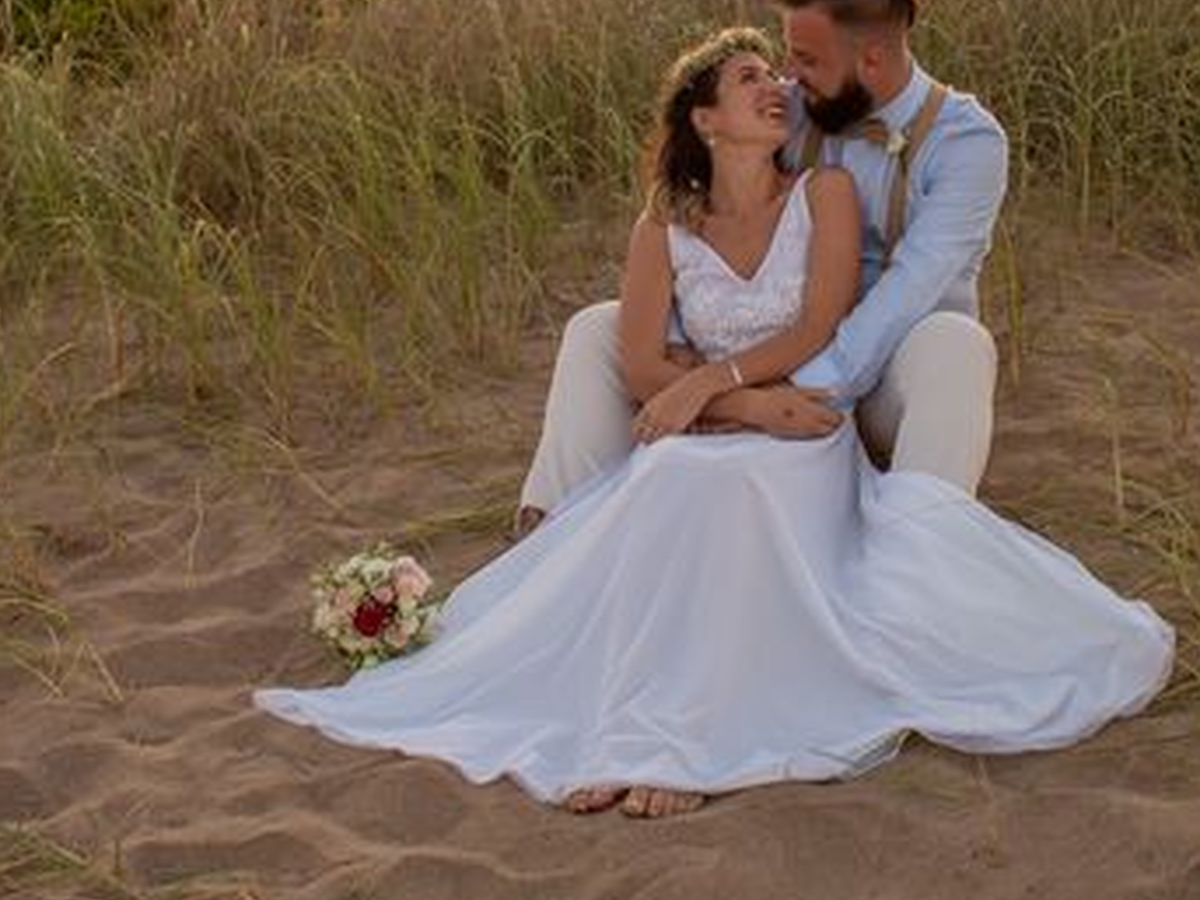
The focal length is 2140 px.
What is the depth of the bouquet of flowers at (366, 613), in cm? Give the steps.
Edge pixels: (311, 606), (437, 606)
Physical size ≈ 25.0 cm
Apparent size = 437 - 311 = 126 px
Distance = focal length × physical size / apparent size = 2140 × 25.0 / 126 = 424.6 cm
